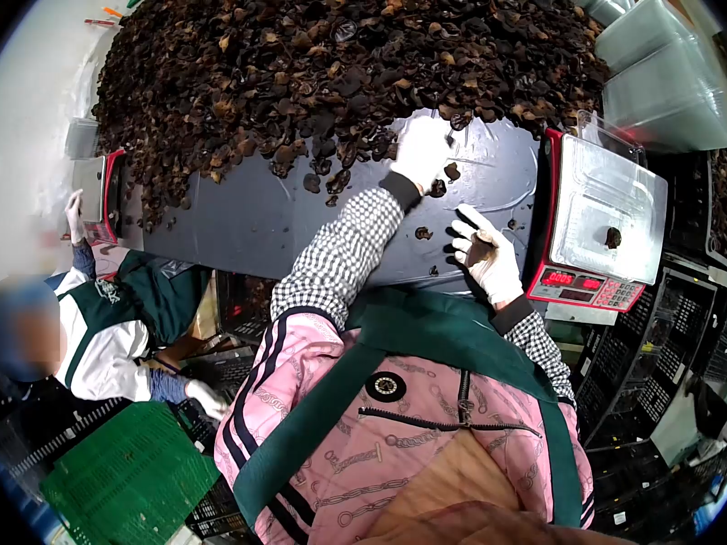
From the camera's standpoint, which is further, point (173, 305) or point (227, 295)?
point (227, 295)

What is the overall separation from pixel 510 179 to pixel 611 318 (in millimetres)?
415

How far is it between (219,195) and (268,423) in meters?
0.564

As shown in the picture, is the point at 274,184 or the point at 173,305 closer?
the point at 274,184

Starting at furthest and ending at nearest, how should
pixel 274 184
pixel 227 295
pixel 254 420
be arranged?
pixel 227 295 > pixel 274 184 > pixel 254 420

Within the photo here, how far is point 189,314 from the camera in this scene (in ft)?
2.703

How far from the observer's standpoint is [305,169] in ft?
1.723

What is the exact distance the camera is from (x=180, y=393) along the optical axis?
641 millimetres

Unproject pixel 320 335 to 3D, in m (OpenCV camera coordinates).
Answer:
(-0.047, 0.068, 0.294)

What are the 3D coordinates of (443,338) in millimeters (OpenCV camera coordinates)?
(80, 66, 266)

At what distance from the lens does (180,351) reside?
1.132 metres

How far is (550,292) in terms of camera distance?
43.9 cm

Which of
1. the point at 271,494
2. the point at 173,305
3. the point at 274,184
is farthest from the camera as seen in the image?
the point at 173,305

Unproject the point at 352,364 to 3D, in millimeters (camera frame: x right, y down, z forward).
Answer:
(-10, 81, 237)

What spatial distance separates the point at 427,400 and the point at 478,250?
12.11 inches

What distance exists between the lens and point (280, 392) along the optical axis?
191mm

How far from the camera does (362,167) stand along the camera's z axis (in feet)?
1.682

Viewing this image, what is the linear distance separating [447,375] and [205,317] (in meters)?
0.989

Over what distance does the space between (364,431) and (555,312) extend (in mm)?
519

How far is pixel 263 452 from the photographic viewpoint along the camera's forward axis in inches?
6.19

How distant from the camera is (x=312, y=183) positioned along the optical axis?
1.677 ft

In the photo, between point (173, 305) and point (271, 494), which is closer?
point (271, 494)

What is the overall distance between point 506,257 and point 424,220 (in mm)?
176
